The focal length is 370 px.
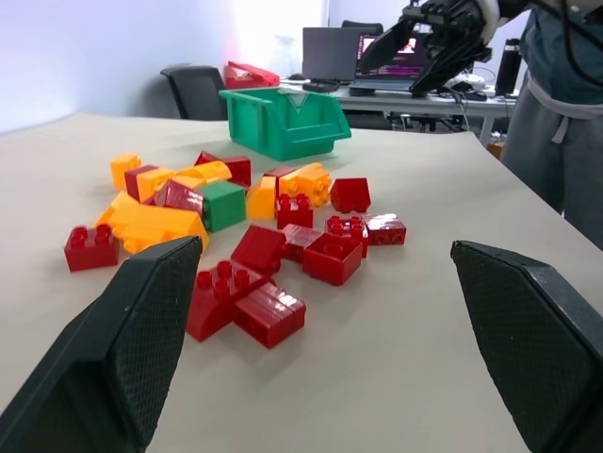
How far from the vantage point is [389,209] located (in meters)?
0.377

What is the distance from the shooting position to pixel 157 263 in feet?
0.245

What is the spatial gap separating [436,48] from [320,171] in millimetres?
156

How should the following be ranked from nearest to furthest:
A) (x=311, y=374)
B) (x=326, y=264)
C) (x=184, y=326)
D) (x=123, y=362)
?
(x=123, y=362)
(x=184, y=326)
(x=311, y=374)
(x=326, y=264)

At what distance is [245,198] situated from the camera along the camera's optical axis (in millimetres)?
334

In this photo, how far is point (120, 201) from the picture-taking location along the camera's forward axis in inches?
11.88

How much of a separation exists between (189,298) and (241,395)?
97 mm

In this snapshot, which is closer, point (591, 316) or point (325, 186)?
point (591, 316)

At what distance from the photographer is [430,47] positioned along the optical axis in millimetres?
348

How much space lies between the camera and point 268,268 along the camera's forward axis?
241 mm

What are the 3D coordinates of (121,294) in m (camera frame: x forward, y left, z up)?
(0.066, 0.032, -0.012)

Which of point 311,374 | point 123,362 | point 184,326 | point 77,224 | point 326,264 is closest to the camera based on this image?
point 123,362

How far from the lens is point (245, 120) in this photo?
564 mm

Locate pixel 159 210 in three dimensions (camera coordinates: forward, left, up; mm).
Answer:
(273, 104, 12)

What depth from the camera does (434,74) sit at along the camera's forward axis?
1.162ft

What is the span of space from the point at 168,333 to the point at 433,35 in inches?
14.38

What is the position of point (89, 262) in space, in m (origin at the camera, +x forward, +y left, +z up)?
(0.253, 0.145, -0.024)

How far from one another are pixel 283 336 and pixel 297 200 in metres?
0.151

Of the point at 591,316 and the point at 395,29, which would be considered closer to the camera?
the point at 591,316

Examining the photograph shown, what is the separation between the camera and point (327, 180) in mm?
366

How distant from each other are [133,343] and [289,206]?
9.93 inches

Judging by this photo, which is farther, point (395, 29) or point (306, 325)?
point (395, 29)

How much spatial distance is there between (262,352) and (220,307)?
0.108 feet
